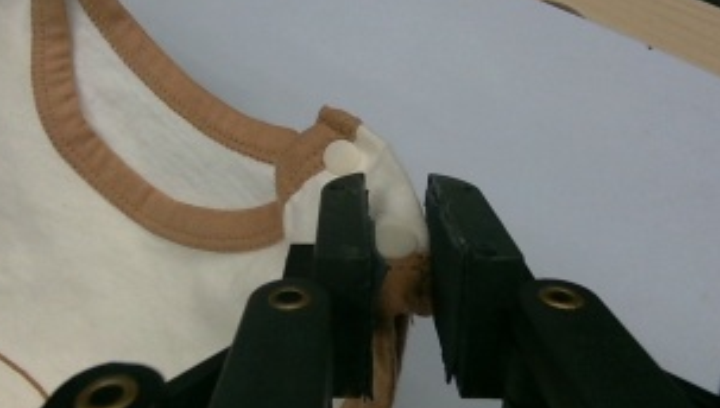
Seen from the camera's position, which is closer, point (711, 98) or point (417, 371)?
point (417, 371)

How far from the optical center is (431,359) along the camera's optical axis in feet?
0.609

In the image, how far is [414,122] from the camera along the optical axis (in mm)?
238

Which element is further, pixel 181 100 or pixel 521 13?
pixel 521 13

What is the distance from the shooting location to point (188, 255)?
0.161 m

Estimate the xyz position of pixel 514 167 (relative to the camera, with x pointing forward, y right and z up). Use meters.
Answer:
(0.228, 0.068, 0.016)

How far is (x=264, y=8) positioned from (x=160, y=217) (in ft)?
0.509

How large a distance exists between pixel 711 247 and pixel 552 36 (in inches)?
5.03

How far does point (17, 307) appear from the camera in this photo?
0.171 meters

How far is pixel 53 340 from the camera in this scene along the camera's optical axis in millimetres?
168

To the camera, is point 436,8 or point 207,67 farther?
point 436,8

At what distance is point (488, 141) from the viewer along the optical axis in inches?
9.24

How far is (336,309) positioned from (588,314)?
0.034 meters

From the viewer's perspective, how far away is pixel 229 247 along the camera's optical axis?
0.154 meters

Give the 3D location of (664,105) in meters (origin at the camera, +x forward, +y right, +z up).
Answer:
(0.248, 0.147, 0.048)

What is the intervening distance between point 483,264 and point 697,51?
0.307m

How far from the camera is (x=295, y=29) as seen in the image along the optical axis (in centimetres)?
26.6
